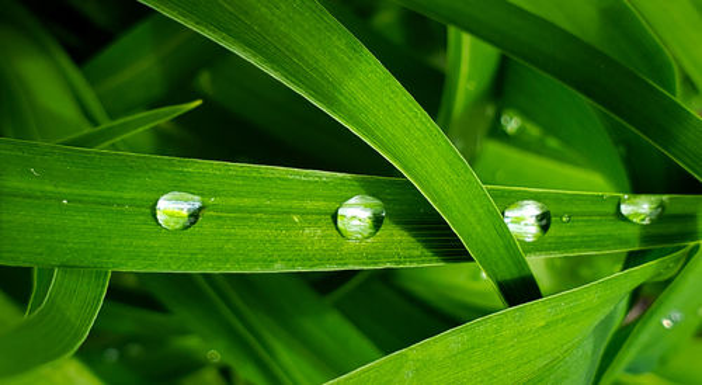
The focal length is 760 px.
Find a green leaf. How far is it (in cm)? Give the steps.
Pixel: (127, 127)
Endpoints: (59, 144), (201, 101)
Apparent size = √((201 − 59)² + (144 − 101)²) = 148 px
Actual size ≈ 1.5 cm
Distance = focal length × actual size ÷ apparent size = 760 × 1.5 ÷ 148 = 7.7 cm
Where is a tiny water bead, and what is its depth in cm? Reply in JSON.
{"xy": [360, 217], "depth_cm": 6.8}
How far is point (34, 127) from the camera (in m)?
0.091
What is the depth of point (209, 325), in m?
0.088
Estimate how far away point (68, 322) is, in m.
0.064
